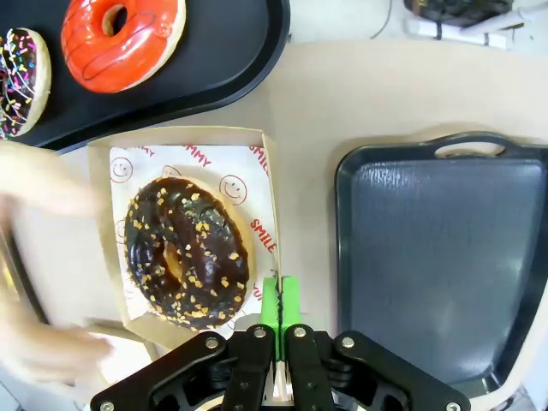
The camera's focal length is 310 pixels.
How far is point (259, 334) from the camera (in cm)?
10.8
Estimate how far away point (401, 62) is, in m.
0.26
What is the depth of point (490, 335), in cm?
34.5
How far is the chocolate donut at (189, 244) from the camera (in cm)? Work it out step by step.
True span ≈ 9.1 cm
Edges: (143, 189), (234, 314)
Span in pixels = sqrt((234 - 143)^2 + (314 - 189)^2) = 155 px
Depth = focal length * true span / span in pixels = 310 * 9.1 / 155 = 18.2 cm
